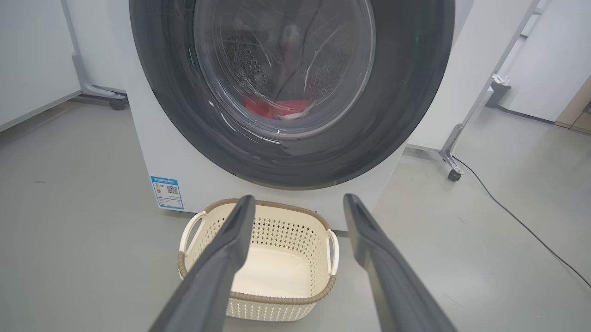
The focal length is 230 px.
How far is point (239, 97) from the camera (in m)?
0.420
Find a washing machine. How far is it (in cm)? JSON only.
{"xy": [282, 86], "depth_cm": 44.0}
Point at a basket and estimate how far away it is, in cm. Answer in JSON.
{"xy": [284, 279], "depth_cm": 48.9}
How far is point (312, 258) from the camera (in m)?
0.499
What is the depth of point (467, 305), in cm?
51.7
